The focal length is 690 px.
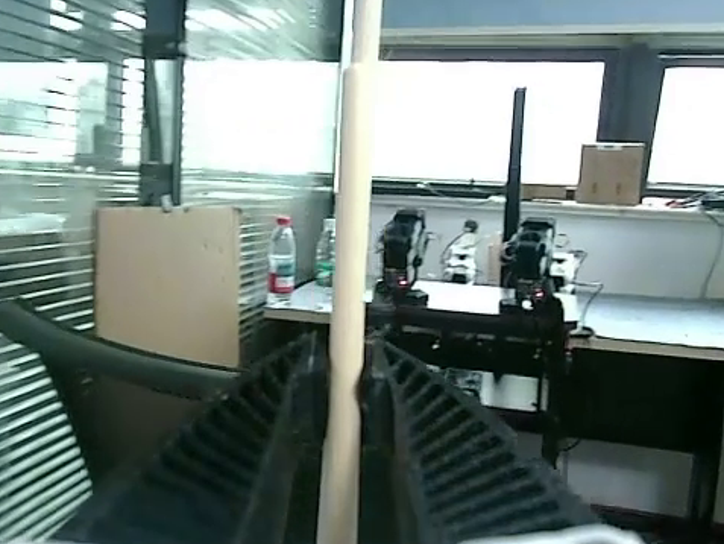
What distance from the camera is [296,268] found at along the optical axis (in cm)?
174.2

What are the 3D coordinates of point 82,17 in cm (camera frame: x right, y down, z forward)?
(-41.0, -37.3, 100.1)

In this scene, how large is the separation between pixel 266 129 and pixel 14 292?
780 mm

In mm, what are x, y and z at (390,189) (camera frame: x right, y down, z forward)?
(89, -256, 2118)

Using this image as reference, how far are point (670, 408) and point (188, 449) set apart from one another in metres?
1.775

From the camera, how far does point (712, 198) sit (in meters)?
1.943

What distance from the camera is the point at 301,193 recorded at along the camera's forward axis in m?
1.750

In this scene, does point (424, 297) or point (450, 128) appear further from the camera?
point (450, 128)

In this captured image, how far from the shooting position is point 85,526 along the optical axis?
0.085 meters

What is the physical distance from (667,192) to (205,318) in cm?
142.2

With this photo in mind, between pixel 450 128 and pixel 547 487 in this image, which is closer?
pixel 547 487

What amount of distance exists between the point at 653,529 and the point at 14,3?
185.0cm

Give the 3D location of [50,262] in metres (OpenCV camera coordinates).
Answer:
(-0.432, -0.014, 0.962)

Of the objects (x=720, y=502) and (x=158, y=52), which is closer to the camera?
(x=158, y=52)

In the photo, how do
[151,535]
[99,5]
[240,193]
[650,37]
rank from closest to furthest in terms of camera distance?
[151,535] → [99,5] → [240,193] → [650,37]

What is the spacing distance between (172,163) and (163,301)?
0.247 m

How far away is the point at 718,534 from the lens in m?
1.794

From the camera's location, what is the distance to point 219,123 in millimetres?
1377

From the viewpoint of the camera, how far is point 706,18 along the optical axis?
6.402 ft

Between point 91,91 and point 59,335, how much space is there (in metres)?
0.595

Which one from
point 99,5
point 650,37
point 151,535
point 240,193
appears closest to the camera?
point 151,535

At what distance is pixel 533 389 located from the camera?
1.248m

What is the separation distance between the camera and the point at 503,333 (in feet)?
3.684
